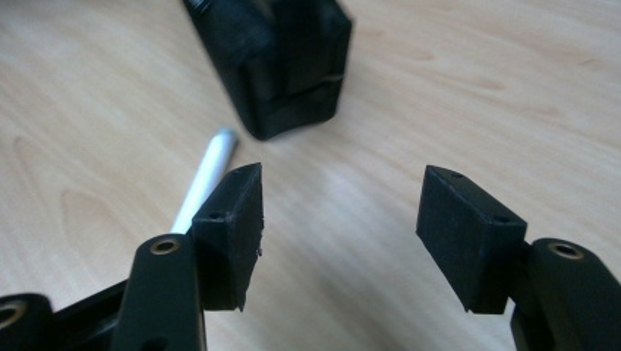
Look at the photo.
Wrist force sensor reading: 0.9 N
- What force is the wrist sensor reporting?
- It reads 0.9 N.
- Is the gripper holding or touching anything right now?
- No, its jaws are open with nothing between them.
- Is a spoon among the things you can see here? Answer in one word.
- No
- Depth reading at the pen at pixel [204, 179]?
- 16.4 cm.
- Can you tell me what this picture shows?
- Two black gripper jaws are open over a pale wood-grain surface, with a slim whitish stick-like object and a blurry black item lying beyond them.
